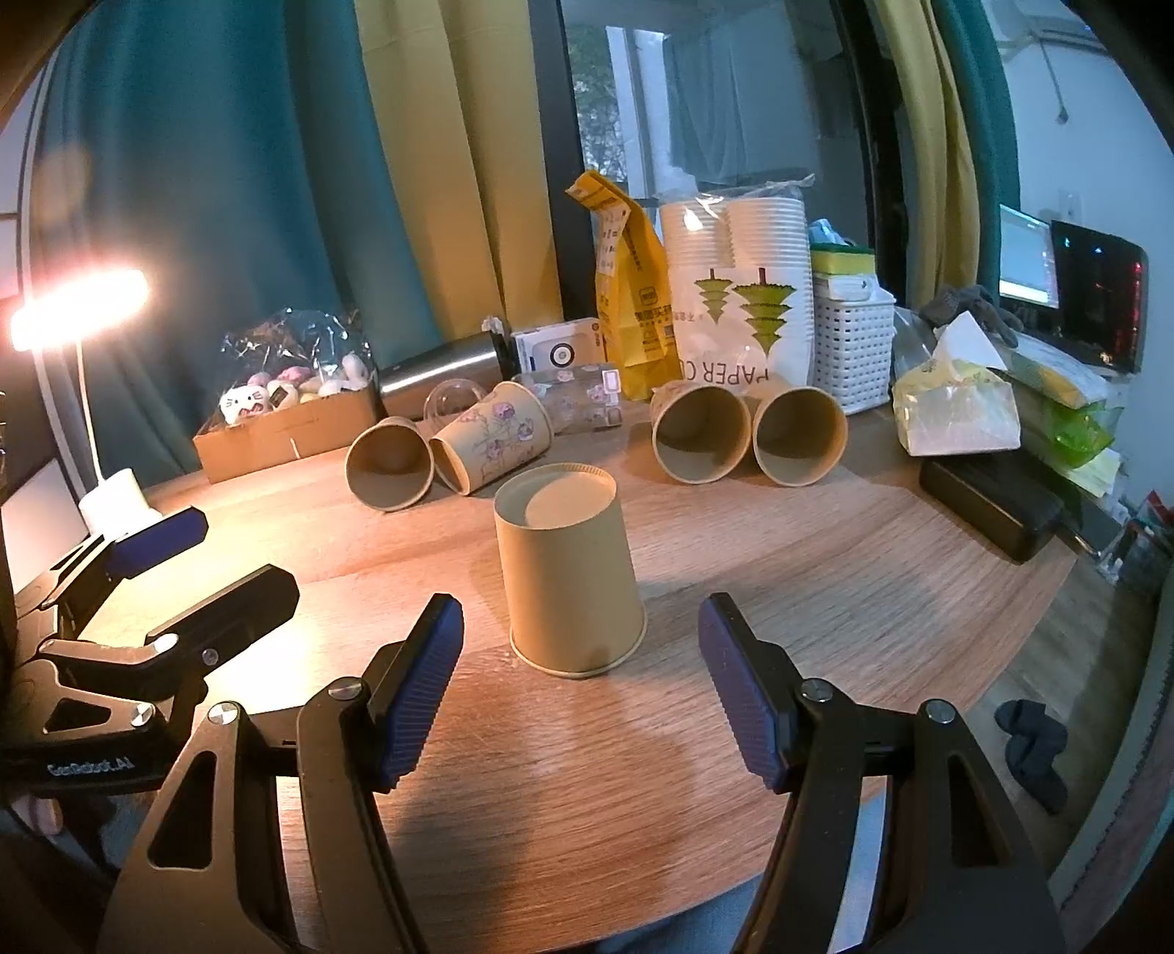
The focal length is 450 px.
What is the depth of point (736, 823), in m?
0.119
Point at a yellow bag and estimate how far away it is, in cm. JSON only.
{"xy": [632, 294], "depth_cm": 45.2}
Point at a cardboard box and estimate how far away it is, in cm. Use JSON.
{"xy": [287, 430], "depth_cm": 45.1}
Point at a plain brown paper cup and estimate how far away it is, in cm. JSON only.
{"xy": [569, 577], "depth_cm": 17.3}
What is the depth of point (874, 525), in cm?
24.6
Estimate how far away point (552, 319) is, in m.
0.574
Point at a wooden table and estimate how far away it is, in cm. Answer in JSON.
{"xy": [844, 588], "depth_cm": 20.8}
